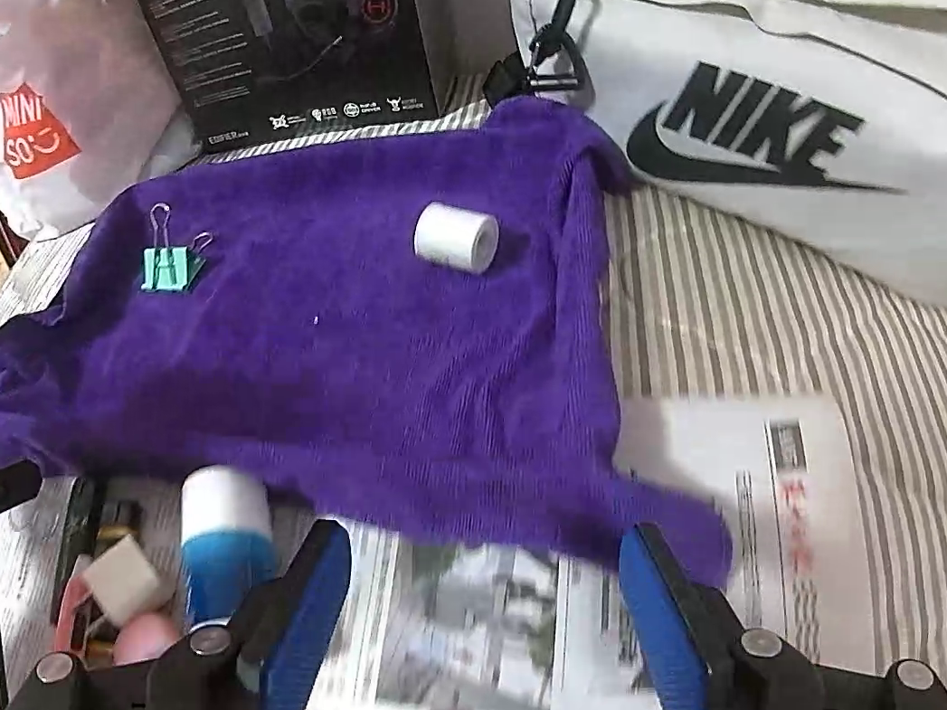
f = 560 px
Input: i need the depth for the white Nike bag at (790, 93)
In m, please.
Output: Close to 0.193 m.
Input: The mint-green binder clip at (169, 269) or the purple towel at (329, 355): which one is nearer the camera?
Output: The purple towel, I think.
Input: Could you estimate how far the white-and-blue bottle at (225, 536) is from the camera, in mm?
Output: 177 mm from the camera.
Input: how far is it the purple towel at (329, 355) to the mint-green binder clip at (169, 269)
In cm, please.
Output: Just about 14.0 cm.
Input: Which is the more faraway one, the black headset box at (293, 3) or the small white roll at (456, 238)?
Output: Looks like the black headset box.
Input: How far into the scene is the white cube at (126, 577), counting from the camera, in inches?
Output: It's 7.0 in away.
